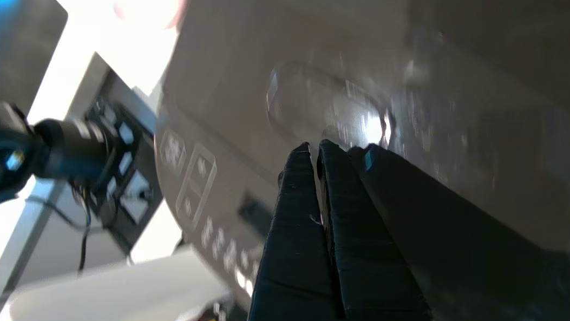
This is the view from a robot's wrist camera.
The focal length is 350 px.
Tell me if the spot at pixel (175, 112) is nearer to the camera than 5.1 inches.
nope
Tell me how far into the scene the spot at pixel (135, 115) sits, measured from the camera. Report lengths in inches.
Around 20.8 inches.
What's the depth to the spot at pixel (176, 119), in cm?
About 20.9 centimetres.
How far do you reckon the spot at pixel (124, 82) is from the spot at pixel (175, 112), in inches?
The distance is about 16.0 inches.
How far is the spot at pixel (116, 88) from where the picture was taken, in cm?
About 56.5 centimetres.
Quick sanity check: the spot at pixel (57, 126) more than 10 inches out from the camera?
yep
